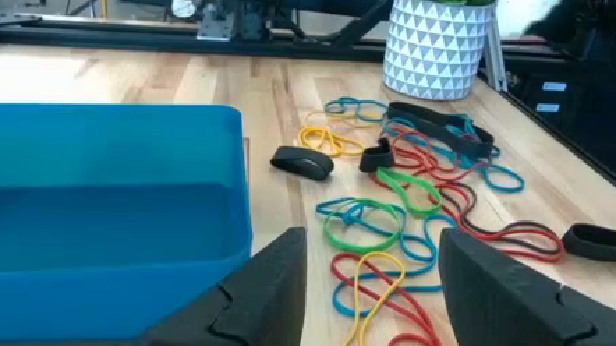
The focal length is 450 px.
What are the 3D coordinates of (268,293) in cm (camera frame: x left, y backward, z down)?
(0.6, -7.1, 1.9)

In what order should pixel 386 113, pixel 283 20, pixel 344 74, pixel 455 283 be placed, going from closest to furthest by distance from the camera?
pixel 455 283 < pixel 386 113 < pixel 344 74 < pixel 283 20

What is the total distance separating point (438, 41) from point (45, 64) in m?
0.489

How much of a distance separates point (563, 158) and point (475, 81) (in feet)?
0.749

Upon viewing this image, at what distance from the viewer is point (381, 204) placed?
0.344m

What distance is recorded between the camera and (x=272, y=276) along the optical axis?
0.256 feet

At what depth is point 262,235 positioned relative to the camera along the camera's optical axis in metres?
0.319

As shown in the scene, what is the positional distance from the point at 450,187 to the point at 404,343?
0.559ft

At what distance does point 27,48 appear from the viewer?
0.617 meters

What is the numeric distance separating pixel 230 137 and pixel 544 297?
0.996ft

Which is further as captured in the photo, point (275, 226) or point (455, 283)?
point (275, 226)

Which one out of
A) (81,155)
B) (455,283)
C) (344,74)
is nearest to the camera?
(455,283)

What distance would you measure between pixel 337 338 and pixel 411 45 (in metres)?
0.423

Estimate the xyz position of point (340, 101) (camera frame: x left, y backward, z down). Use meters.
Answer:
(-0.039, -0.532, -0.085)

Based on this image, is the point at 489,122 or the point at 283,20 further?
the point at 283,20

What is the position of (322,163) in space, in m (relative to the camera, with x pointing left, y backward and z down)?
(-0.013, -0.378, -0.008)

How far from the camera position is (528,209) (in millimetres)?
358

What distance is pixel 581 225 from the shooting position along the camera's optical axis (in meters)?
0.316

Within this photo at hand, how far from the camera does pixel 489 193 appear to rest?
376 millimetres

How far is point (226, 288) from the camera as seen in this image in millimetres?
75

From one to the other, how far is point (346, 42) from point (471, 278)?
63.7 cm

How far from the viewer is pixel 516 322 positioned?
0.069 meters

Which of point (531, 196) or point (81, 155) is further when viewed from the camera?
point (531, 196)
